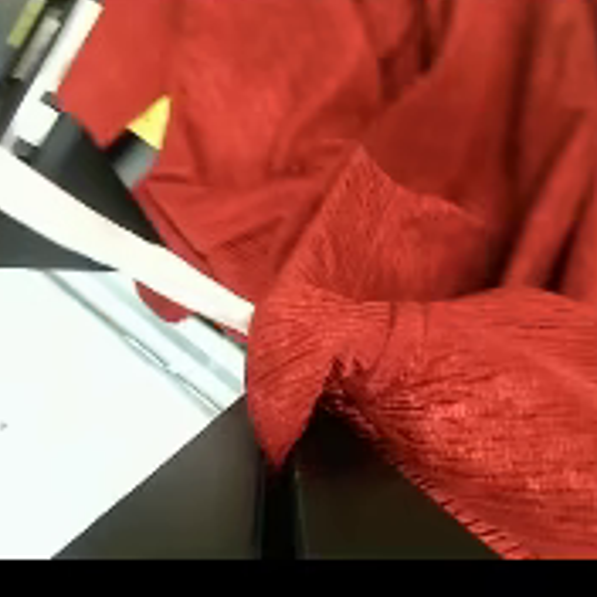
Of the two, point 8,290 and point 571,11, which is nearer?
point 571,11

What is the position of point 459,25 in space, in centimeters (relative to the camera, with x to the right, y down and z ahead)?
(7.6, -13.0, 37.6)

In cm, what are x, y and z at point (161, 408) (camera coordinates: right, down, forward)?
(-8.5, 6.8, 47.8)

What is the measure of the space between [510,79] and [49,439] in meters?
0.357

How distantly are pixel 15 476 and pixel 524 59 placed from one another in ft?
1.336

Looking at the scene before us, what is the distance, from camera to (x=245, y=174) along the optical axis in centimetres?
41.7

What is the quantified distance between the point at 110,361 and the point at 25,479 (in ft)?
0.353

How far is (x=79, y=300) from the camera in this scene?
0.501 metres

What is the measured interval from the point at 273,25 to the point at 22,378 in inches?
11.06

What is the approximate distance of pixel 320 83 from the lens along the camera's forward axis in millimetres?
412

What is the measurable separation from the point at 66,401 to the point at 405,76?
0.293 metres

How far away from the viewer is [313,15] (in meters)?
0.416

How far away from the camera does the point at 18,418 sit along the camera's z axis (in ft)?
1.702

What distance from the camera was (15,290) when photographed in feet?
1.701

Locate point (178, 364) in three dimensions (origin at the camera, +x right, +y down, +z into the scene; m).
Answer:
(-0.074, 0.040, 0.473)

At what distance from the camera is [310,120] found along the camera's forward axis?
412 mm

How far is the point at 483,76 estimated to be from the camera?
38.7 cm

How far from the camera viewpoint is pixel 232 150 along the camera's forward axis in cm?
42.0

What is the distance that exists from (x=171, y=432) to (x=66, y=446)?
0.081 m
